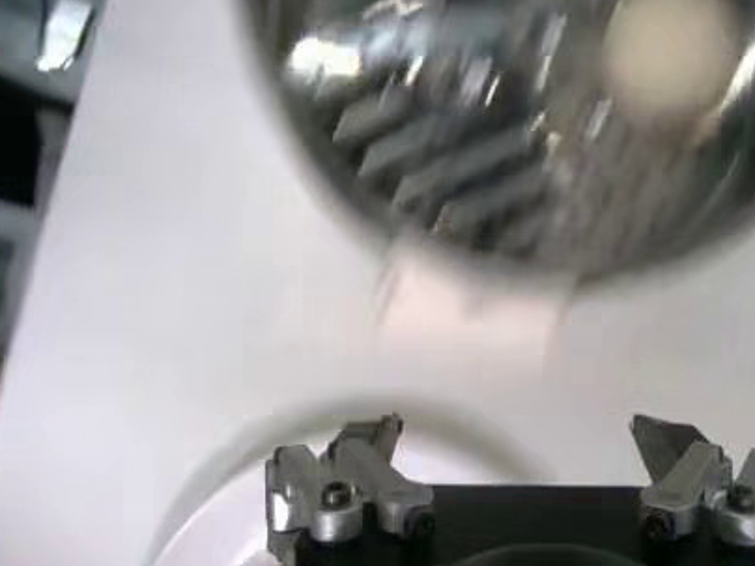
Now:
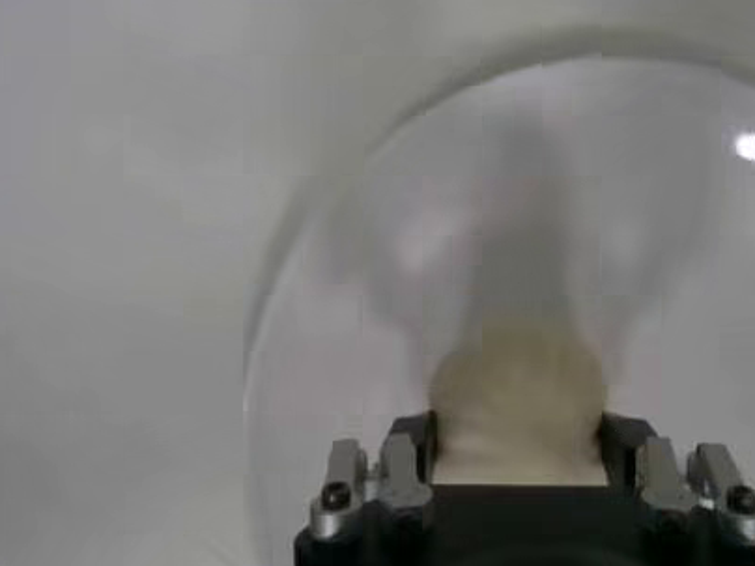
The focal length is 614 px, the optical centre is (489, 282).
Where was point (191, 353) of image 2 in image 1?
[107, 565]
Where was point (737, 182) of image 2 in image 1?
hidden
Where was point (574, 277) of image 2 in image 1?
hidden
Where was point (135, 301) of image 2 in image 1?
[79, 529]
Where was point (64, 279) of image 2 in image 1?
[38, 510]
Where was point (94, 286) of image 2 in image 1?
[56, 516]
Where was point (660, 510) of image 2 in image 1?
on the gripper
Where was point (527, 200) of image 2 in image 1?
hidden
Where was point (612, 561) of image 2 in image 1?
on the gripper
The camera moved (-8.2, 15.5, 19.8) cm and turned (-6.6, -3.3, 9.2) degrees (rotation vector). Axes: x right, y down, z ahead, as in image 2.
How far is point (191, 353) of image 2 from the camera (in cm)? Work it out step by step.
Match in image 1: (107, 565)
Lens distortion: small
Corrected for the turn = (107, 565) rotated by (6.6, 3.3, -9.2) degrees = (211, 526)
Disparity in y = 526 - 353 = 173 px
Pixels from centre = 526 - 282 = 244 px
Depth = (focal length × move down - pixels from centre × move ahead) / disparity = (614 × 15.5 - 244 × 19.8) / 173 = (9517 - 4831.2) / 173 = 4685.8 / 173 = 27.1 cm
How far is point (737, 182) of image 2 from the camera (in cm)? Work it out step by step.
Match in image 1: hidden, so can't triangulate
Depth ≈ 27.6 cm
